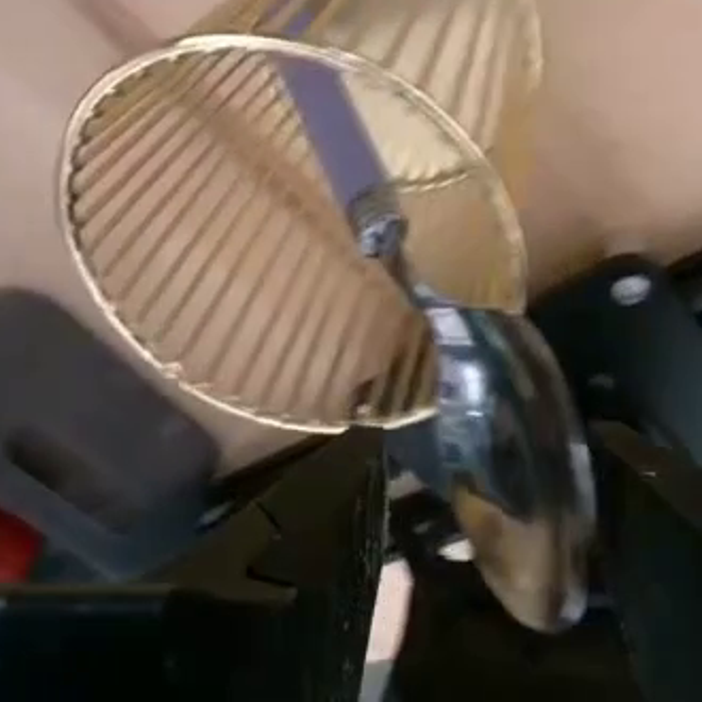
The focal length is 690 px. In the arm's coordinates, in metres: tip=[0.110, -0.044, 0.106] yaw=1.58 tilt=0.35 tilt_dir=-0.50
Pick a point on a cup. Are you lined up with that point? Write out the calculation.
Cup: at (286, 235)
Spot straight below the gripper: (536, 136)
Gap right in the image ≈ -0.080 m
Gap up in the image ≈ -0.040 m
Image right, in the arm's axes = (cos(yaw), sin(yaw)) = (cos(1.58), sin(1.58)) = (-0.009, 1.000)
Image up, in the arm's axes = (-sin(yaw), cos(yaw)) = (-1.000, -0.009)
Move = gap right × image right + gap up × image up = -0.080 × (-0.009, 1.000) + (-0.040) × (-1.000, -0.009) = (0.041, -0.080) m
Goal = tip + move = (0.110, -0.044) + (0.041, -0.080) = (0.151, -0.124) m
Distance to move = √(0.041² + (-0.080)²) = 0.090 m
Lined up (within 0.02 m)? 0.090 ≥ 0.02, so no
